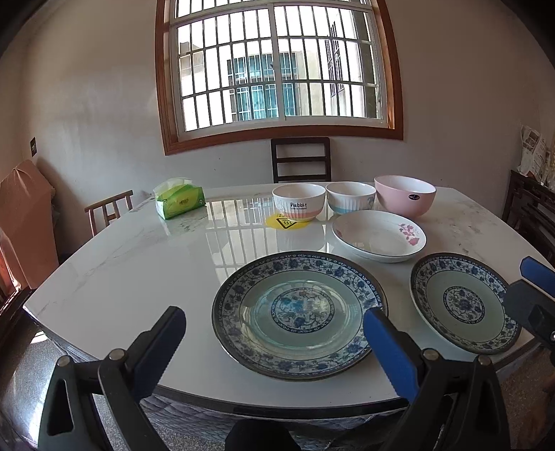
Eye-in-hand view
**Question:** what depth is the surface at (128,196) at
Use feet. Format: JSON
**Answer:** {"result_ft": 4.4}

**Question:** Which one is less deep in the scene, the surface at (92,299) or the surface at (381,126)? Format: JSON
**Answer:** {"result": "surface at (92,299)"}

**Question:** Does the gap between the lens and the surface at (219,117) exceed 10 ft? Format: JSON
**Answer:** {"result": false}

**Question:** Kindly provide the distance between the surface at (350,130) and the surface at (128,196). Use feet. Format: JSON
**Answer:** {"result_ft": 5.2}

**Question:** I need the actual distance from the surface at (381,126) to the surface at (219,117), not the on-screen one. Use feet. Format: JSON
**Answer:** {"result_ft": 3.7}

